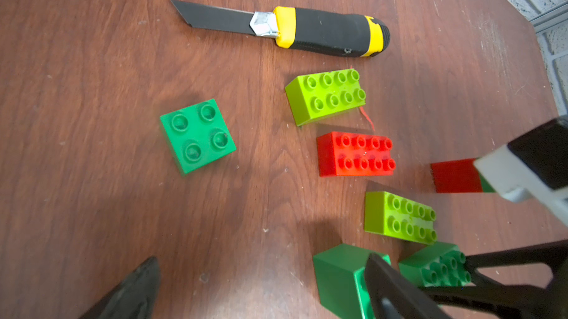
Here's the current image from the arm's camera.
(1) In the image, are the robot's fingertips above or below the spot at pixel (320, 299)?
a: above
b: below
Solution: a
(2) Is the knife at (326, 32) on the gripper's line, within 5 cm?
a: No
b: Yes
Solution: a
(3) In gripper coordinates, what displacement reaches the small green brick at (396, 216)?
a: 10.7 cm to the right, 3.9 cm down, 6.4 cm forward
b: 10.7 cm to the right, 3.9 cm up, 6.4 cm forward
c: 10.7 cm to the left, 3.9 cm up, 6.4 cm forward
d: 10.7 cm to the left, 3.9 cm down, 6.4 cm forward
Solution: a
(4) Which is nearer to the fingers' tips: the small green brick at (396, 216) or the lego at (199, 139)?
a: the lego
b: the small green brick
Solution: a
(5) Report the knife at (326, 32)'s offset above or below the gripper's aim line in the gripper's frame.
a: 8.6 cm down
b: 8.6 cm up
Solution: b
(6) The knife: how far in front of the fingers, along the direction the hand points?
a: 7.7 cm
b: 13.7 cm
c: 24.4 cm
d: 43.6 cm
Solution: b
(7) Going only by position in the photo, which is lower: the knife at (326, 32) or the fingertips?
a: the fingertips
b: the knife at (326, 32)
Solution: a
